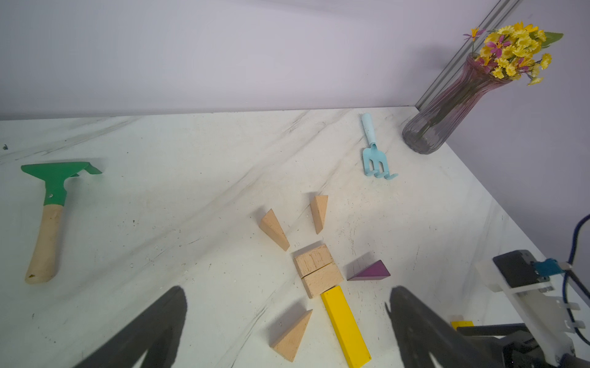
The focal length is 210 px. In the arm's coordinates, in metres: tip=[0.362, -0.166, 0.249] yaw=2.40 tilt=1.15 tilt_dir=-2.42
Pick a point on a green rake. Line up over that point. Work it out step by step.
Green rake: pixel (54, 181)
Spot straight below the gripper: (248, 334)
Gap right in the picture ~ -0.279 m
Gap up in the picture ~ 0.152 m
Picture right, in the arm's axes = (cos(yaw), sin(yaw)) = (cos(2.40), sin(2.40)) = (-0.737, 0.675)
Picture up, in the arm's axes = (-sin(yaw), cos(yaw)) = (-0.675, -0.737)
Move = gap right * picture right + gap up * picture up = -0.279 * (-0.737, 0.675) + 0.152 * (-0.675, -0.737) = (0.103, -0.300) m
Target = tip + move = (0.362, -0.166) + (0.103, -0.300) = (0.465, -0.466) m
Length of the move = sqrt(0.103**2 + (-0.300)**2) = 0.317 m
Lined up before the move (within 0.02 m)? 0.317 >= 0.02, so no
